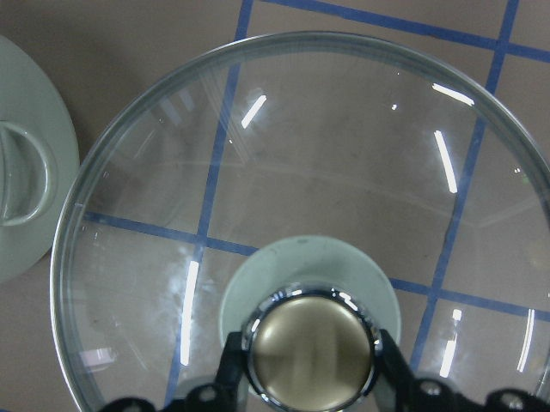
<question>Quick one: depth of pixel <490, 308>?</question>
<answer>I'd say 15.5 inches.</answer>
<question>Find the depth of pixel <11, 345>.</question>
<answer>It's roughly 16.4 inches from the lens.</answer>
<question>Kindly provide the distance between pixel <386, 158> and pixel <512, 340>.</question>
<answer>Roughly 9.0 inches in a straight line.</answer>
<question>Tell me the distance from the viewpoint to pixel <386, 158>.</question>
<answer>I'd estimate 14.0 inches.</answer>
